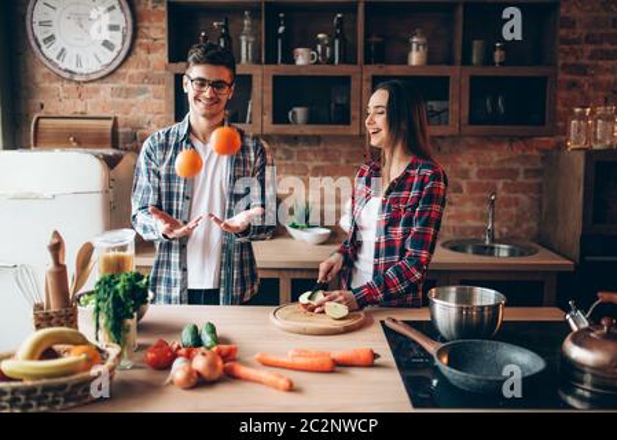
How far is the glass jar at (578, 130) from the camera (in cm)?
341.6
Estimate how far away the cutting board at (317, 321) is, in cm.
177.1
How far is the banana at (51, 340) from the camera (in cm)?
131.9
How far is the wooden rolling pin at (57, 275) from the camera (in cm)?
154.0
